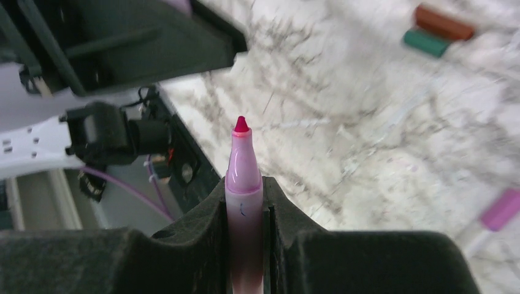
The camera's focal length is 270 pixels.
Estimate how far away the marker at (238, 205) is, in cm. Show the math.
Physical span ≈ 1.3 cm
Edges: (226, 205), (262, 205)
Span in pixels = 262 − 226 = 36 px
Depth = focal length × physical span ÷ span in pixels = 270 × 1.3 ÷ 36 = 9.8 cm
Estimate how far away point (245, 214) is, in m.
0.094
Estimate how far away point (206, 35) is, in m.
0.120
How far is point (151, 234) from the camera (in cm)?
56.8
